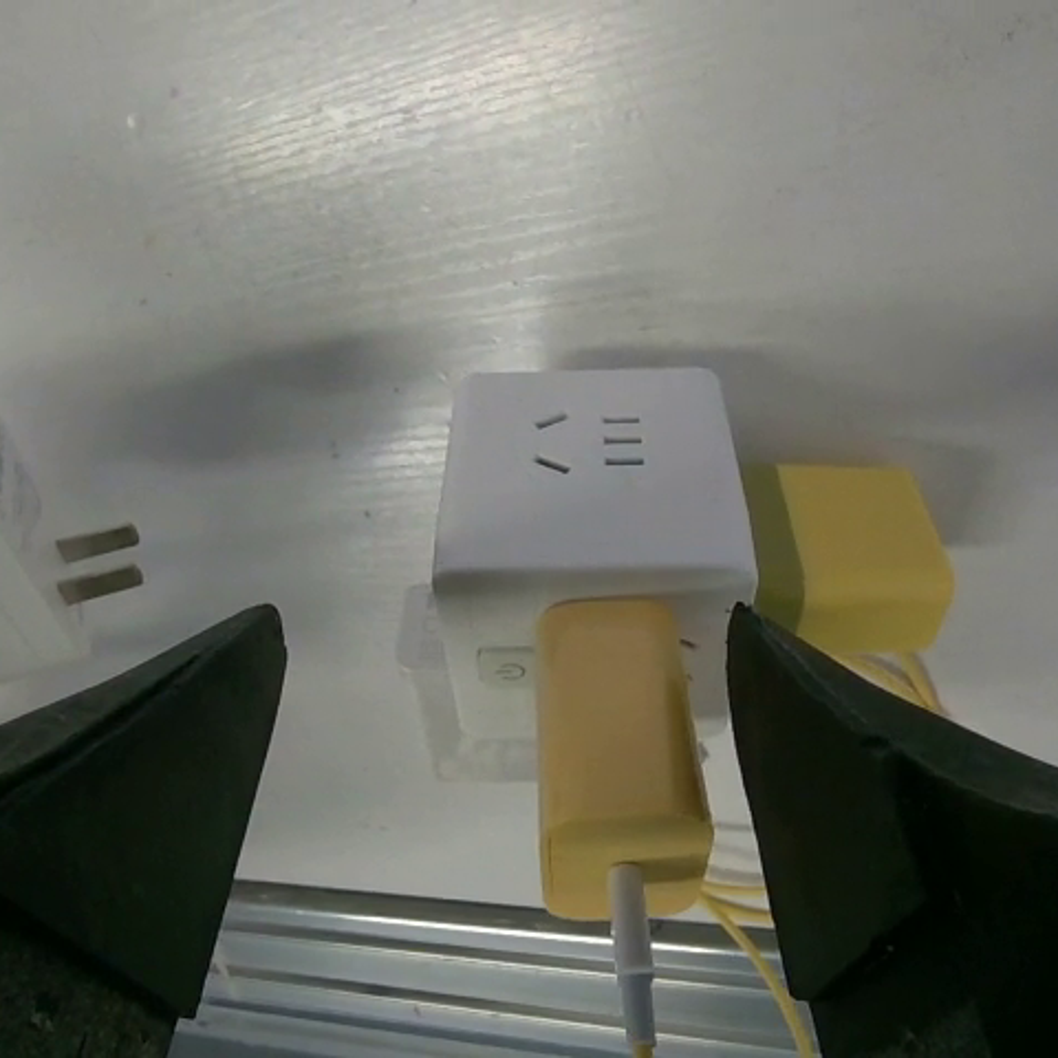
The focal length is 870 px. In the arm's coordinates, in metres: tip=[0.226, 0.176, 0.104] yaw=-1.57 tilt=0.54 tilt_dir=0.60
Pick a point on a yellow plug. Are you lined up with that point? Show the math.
Yellow plug: pixel (618, 759)
Where the gripper would land: (523, 601)
Offset right in the image ≈ 0.024 m
Offset up in the image ≈ -0.013 m
Image right, in the arm's axes = (cos(yaw), sin(yaw)) = (cos(-1.57), sin(-1.57)) = (0.001, -1.000)
Image up, in the arm's axes = (-sin(yaw), cos(yaw)) = (1.000, 0.001)
Move = offset right × image right + offset up × image up = 0.024 × (0.001, -1.000) + (-0.013) × (1.000, 0.001) = (-0.013, -0.024) m
Target = tip + move = (0.226, 0.176) + (-0.013, -0.024) = (0.213, 0.152) m
Length of the move = √((-0.013)² + (-0.024)²) = 0.027 m
Lined up (within 0.02 m)? 0.027 ≥ 0.02, so no
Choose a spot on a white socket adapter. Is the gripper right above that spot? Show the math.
White socket adapter: pixel (594, 486)
Where the gripper would land: (523, 601)
Offset right in the image ≈ 0.008 m
Offset up in the image ≈ 0.016 m
Image right, in the arm's axes = (cos(yaw), sin(yaw)) = (cos(-1.57), sin(-1.57)) = (0.001, -1.000)
Image up, in the arm's axes = (-sin(yaw), cos(yaw)) = (1.000, 0.001)
Move = offset right × image right + offset up × image up = 0.008 × (0.001, -1.000) + 0.016 × (1.000, 0.001) = (0.016, -0.008) m
Target = tip + move = (0.226, 0.176) + (0.016, -0.008) = (0.242, 0.168) m
Length of the move = √(0.016² + (-0.008)²) = 0.018 m
Lined up (within 0.02 m)? 0.018 < 0.02, so yes
